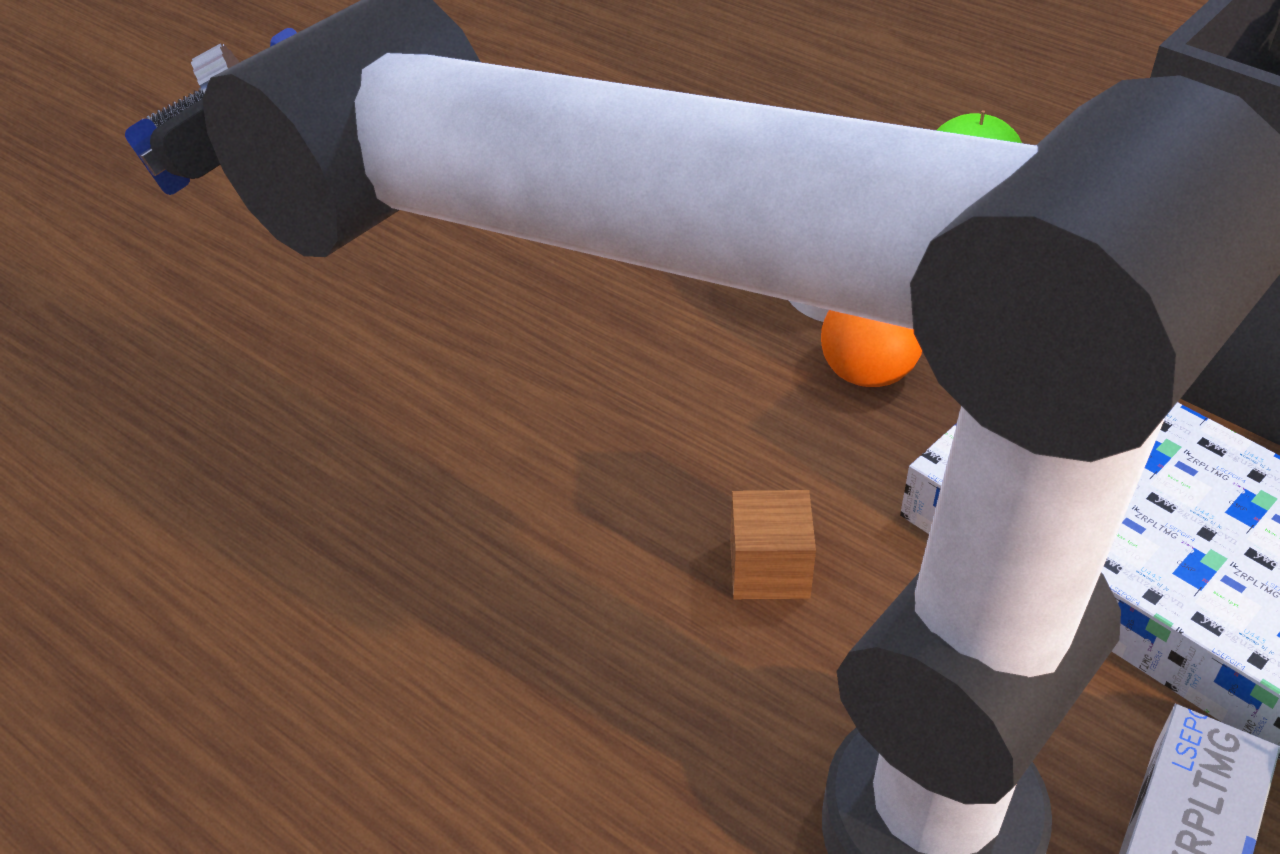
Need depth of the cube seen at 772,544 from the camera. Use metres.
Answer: The cube seen at 772,544 appears at a camera distance of 0.702 m.
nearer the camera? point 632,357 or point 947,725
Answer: Comparing how far point 632,357 and point 947,725 are from the camera, the nearer is point 947,725.
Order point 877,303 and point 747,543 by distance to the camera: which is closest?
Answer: Of point 877,303 and point 747,543, the one in front from the camera's view is point 877,303.
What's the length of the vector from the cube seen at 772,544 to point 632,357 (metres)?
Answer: The straight-line distance between the cube seen at 772,544 and point 632,357 is 0.213 m.
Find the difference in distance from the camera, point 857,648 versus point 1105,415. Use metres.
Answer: Seen from the camera, point 857,648 lies further off than point 1105,415 by about 0.150 m.
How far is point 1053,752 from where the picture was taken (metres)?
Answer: The scene depth at point 1053,752 is 0.660 m.
